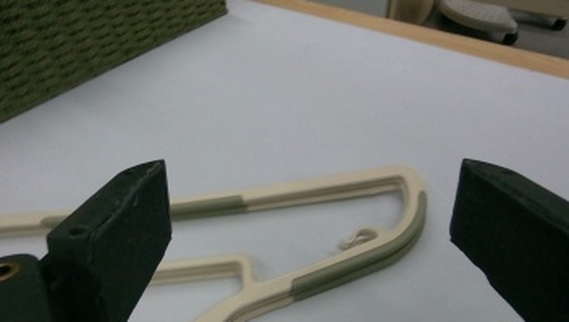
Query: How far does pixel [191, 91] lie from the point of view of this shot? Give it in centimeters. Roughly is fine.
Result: 40 centimeters
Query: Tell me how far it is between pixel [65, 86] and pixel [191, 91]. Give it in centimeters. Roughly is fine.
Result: 15 centimeters
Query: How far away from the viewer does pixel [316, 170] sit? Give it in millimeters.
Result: 301 millimeters
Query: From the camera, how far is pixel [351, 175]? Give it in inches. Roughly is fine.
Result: 11 inches
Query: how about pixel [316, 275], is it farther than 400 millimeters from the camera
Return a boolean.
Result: False
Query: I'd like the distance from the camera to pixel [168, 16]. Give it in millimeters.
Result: 473 millimeters
